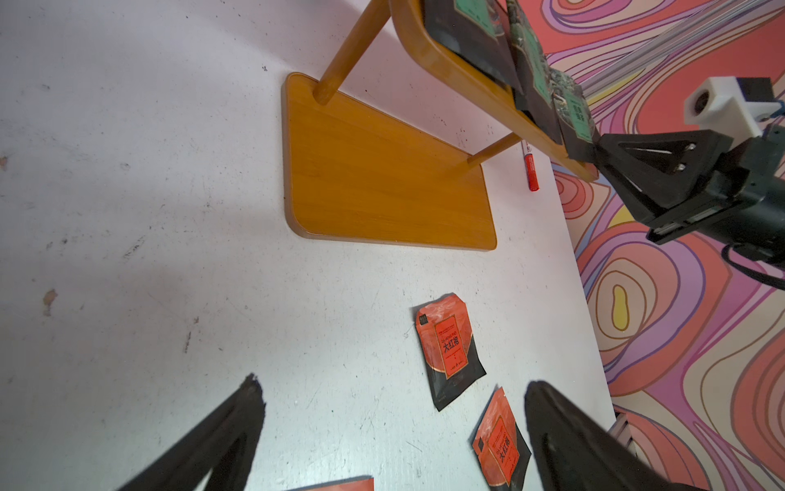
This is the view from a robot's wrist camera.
Operator: lateral offset of the green tea bag at (535, 97) from the gripper fingers? Tell me briefly.
Robot: Should be 0.094m right.
Operator: How deep is the green tea bag at (535, 97) relative to the fingertips, in the gripper's pointing direction? Tell me briefly.
Robot: Close to 0.139m.
